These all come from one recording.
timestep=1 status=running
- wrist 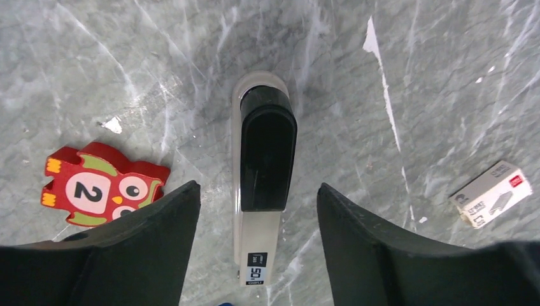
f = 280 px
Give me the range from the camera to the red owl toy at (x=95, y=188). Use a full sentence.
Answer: In this image, the depth of the red owl toy at (x=95, y=188) is roughly 174 mm.
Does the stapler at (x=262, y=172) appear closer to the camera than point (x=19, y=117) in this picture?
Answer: yes
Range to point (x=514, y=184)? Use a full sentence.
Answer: Measured from the camera, point (x=514, y=184) is 218 mm away.
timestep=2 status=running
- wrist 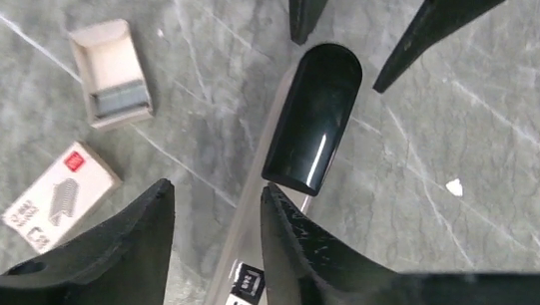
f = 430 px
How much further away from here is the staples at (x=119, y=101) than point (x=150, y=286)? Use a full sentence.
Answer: In this image, the staples at (x=119, y=101) are behind point (x=150, y=286) by roughly 120 mm.
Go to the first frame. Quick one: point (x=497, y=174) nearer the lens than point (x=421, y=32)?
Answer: no
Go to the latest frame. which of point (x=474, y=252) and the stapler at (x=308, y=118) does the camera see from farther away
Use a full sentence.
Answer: Measured from the camera, the farther of point (x=474, y=252) and the stapler at (x=308, y=118) is point (x=474, y=252).
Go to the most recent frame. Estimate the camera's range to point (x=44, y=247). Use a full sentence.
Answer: Judging by eye, point (x=44, y=247) is 204 mm from the camera.
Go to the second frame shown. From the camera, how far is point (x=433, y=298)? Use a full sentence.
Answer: Seen from the camera, point (x=433, y=298) lies at a depth of 34 mm.
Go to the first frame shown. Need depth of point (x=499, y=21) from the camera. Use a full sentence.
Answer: The camera is separated from point (x=499, y=21) by 185 mm.
